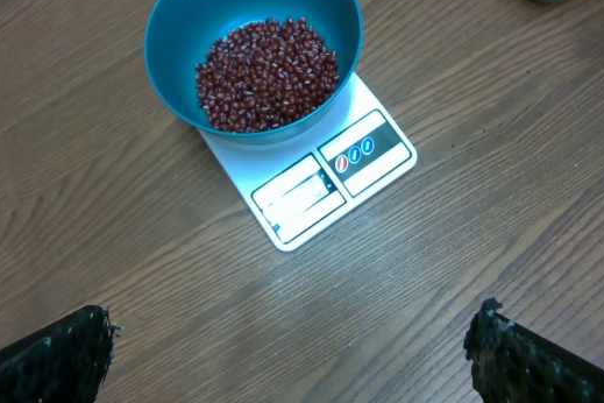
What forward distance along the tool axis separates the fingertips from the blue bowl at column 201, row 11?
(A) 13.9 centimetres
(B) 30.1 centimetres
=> B
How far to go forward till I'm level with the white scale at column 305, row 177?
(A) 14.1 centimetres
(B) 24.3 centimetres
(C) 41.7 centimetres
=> B
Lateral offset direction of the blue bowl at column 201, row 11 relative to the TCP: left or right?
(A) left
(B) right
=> A
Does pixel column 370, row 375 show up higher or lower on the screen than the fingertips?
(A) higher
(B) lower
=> B
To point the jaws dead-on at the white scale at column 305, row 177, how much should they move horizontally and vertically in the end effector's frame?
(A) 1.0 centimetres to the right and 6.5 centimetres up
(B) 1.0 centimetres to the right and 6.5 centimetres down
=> B
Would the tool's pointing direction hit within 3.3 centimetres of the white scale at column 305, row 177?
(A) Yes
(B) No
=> B
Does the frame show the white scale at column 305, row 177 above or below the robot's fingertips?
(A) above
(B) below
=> A
